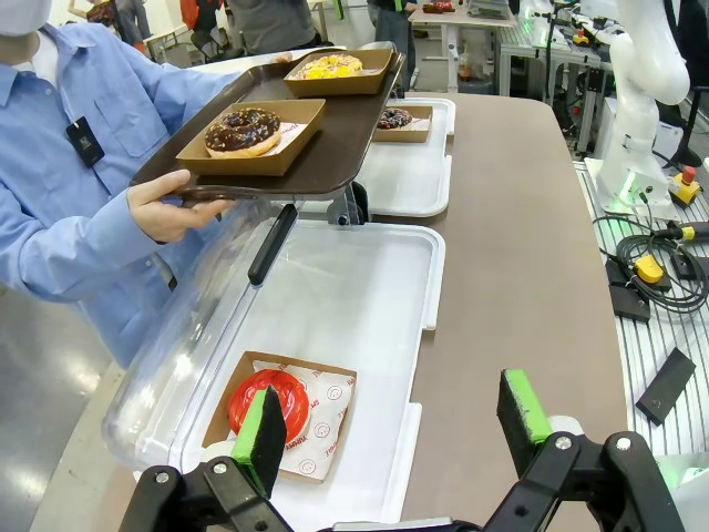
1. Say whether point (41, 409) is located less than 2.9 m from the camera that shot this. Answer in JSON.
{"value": true}
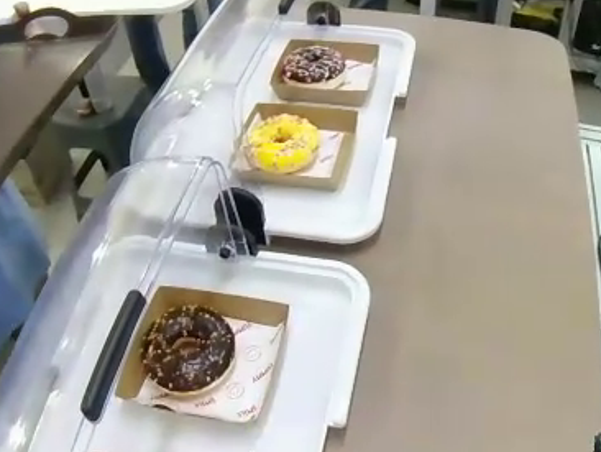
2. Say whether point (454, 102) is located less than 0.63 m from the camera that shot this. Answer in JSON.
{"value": false}
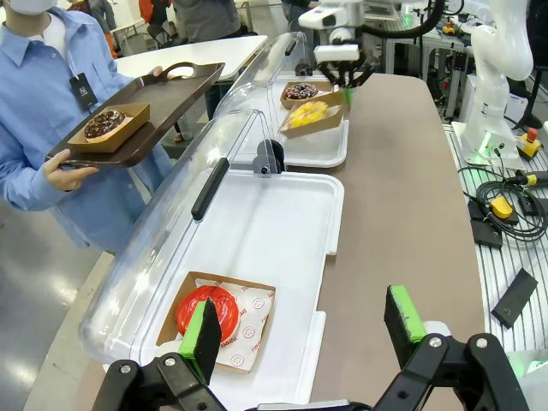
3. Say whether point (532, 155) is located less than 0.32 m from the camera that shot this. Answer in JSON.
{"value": false}
